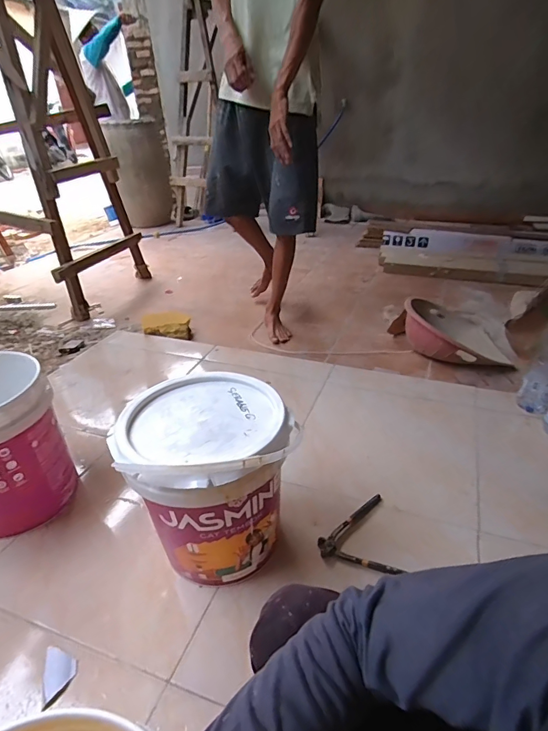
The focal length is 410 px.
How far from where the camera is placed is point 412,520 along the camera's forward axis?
0.92 m

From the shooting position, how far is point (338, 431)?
3.686 ft

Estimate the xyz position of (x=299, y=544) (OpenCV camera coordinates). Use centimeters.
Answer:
(5.7, 39.2, 86.2)

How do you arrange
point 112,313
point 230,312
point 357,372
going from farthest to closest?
point 112,313 → point 230,312 → point 357,372

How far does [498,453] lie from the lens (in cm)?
106.2

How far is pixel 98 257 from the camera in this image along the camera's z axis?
7.056 ft

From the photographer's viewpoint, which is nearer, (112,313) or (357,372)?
(357,372)

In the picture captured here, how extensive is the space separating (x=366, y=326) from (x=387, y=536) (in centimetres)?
107.0

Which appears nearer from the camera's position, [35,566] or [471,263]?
[35,566]

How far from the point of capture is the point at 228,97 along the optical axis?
1.50 m

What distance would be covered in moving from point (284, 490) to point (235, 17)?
1.48 m

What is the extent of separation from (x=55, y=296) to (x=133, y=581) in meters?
1.98

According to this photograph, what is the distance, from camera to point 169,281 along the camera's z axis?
7.838ft

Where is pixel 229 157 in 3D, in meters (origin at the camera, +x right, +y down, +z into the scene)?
(-0.161, -0.759, 1.600)

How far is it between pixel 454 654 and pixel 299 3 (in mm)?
1591

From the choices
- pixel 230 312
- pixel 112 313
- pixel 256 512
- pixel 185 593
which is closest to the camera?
pixel 256 512

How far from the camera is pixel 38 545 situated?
0.90 m

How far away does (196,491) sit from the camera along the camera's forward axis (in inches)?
24.06

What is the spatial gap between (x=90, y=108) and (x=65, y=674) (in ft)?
7.50

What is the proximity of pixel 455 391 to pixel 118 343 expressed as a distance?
4.295 ft

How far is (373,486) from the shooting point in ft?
3.33

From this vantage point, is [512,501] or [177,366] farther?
[177,366]

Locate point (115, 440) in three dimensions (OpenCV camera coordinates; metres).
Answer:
(-0.264, 0.129, 0.685)
